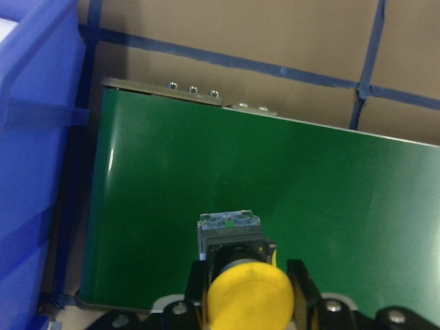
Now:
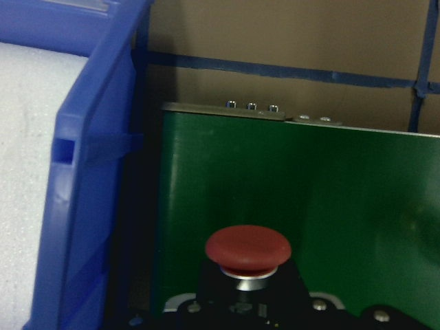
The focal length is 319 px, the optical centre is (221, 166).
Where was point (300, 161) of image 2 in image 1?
[235, 146]
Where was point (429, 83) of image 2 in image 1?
[371, 86]
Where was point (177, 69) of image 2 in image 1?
[128, 48]
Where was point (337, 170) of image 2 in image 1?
[271, 158]
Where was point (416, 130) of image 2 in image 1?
[356, 128]
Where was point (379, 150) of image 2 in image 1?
[311, 142]
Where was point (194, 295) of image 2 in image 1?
on the gripper
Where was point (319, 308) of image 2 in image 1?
on the gripper
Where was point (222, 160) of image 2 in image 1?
[159, 140]
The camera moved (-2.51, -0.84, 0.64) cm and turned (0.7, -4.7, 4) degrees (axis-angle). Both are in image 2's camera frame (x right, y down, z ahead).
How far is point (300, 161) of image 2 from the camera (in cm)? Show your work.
In image 1: (235, 146)
Lens distortion: small
With the camera's turn undone = (235, 146) rotated by (-0.7, 4.7, -4) degrees = (260, 148)
Disparity in x = 260 - 300 = -40 px
Pixels from centre = 260 - 221 = 39 px
Depth = (focal length * move right - pixels from centre * move ahead) / disparity = (319 * (-2.51) - 39 * 0.64) / (-40) = (-800.69 - 24.96) / (-40) = -825.65 / (-40) = 20.6 cm
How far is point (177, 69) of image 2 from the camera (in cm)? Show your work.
In image 1: (128, 48)
Lens distortion: small
With the camera's turn undone = (128, 48) rotated by (-0.7, 4.7, -4) degrees = (149, 61)
Disparity in x = 149 - 177 = -28 px
Pixels from centre = 149 - 221 = -72 px
Depth = (focal length * move right - pixels from centre * move ahead) / disparity = (319 * (-2.51) - (-72) * 0.64) / (-28) = (-800.69 - (-46.08)) / (-28) = -754.61 / (-28) = 27.0 cm
